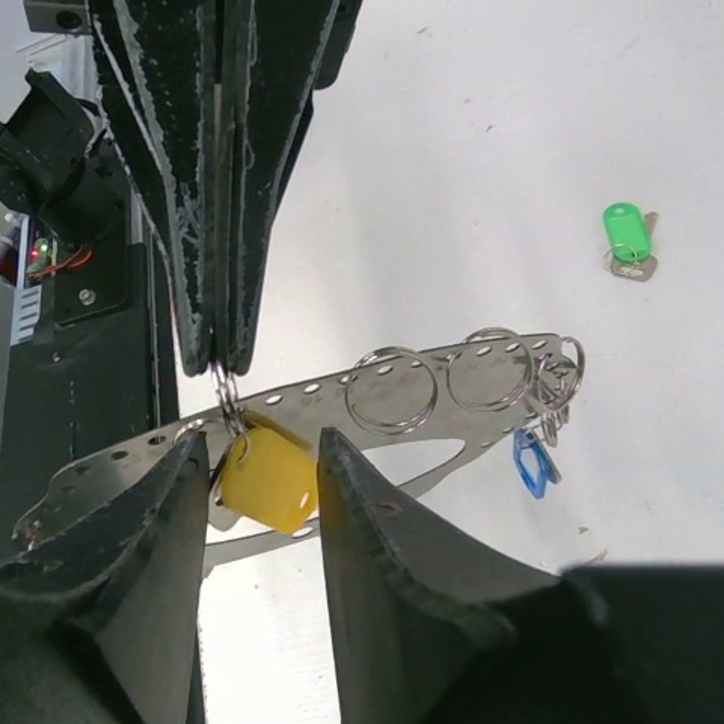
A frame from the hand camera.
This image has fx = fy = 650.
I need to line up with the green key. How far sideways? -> 232 millimetres right
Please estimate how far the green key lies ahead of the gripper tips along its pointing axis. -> 258 millimetres
